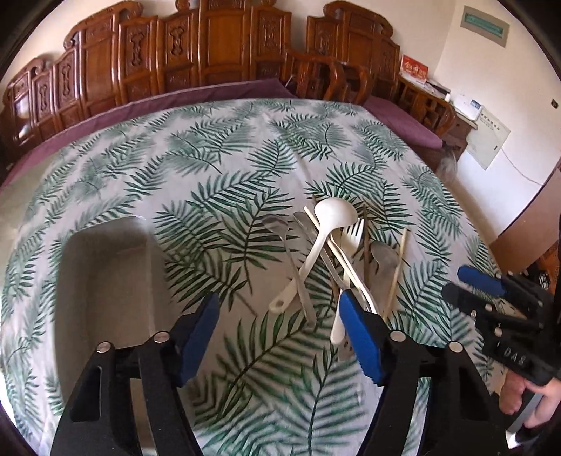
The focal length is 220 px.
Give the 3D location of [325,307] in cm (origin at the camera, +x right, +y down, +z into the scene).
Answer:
(4.6, 7.0, 20.9)

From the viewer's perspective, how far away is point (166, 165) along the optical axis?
30.4cm

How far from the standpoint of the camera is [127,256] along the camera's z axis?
204 millimetres

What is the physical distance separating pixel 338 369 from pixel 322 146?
36.6cm

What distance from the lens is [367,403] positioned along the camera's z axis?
153 millimetres

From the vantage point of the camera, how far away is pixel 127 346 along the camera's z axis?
0.152m

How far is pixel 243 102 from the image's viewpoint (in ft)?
1.540

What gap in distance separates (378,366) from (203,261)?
7.79 inches

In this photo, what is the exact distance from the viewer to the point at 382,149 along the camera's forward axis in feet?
1.383

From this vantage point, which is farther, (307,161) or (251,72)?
(251,72)

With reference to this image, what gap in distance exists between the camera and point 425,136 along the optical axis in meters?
0.816

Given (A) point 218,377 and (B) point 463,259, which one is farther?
(B) point 463,259

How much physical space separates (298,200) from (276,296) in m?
0.137

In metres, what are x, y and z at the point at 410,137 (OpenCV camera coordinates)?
(0.607, -0.471, 0.790)

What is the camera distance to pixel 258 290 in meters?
0.211

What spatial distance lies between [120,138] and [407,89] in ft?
5.117

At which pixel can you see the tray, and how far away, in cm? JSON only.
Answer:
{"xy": [105, 274], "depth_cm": 18.7}

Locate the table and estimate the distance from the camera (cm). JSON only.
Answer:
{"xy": [245, 147], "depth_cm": 34.6}

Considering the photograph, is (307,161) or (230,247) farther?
(307,161)
